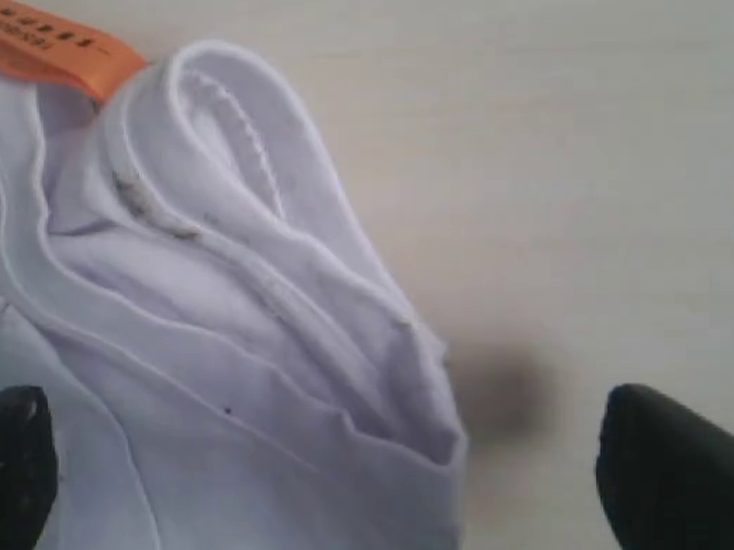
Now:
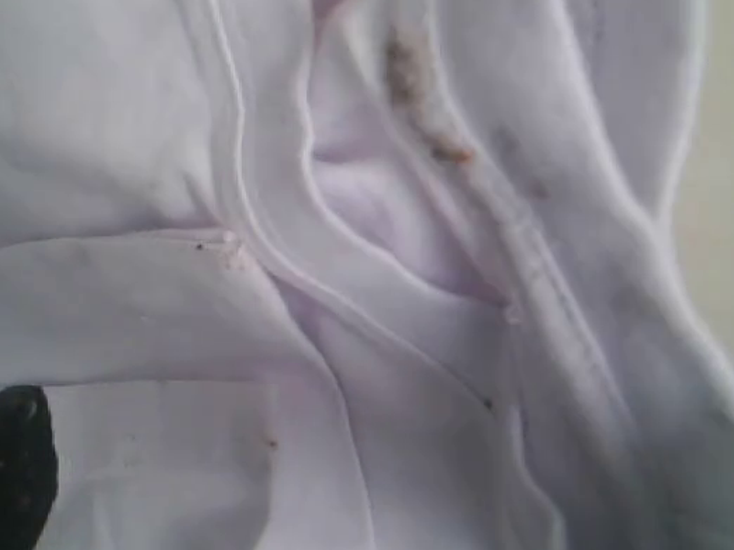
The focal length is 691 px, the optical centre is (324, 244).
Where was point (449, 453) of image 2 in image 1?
[203, 456]
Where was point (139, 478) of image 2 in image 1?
out of view
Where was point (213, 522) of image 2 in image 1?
out of view
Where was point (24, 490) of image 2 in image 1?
on the gripper
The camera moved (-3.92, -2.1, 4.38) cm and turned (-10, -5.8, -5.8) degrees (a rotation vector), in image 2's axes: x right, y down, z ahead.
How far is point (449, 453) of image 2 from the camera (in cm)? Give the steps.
Same point in image 1: (203, 456)
Lens distortion: small
Corrected for the turn = (203, 456) rotated by (10, 5.8, 5.8) degrees = (263, 319)
Shift in x = 263 − 449 = -186 px
Pixels from centre = 263 − 324 = -61 px
Depth = (focal length × move right − pixels from centre × move ahead) ÷ shift = (691 × (-3.92) − (-61) × 4.38) ÷ (-186) = (-2708.72 − (-267.18)) ÷ (-186) = -2441.54 ÷ (-186) = 13.1 cm
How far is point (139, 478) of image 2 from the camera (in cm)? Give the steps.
Same point in image 1: out of view, so can't triangulate
Depth by eye ≈ 16.2 cm
